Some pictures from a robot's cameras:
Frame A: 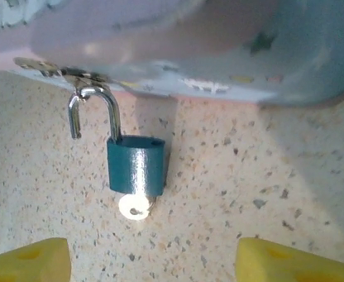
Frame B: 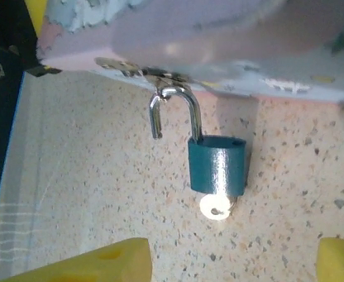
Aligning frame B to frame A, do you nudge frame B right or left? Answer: left
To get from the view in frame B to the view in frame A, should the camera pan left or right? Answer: right
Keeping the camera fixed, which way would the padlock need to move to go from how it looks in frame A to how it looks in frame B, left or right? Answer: right
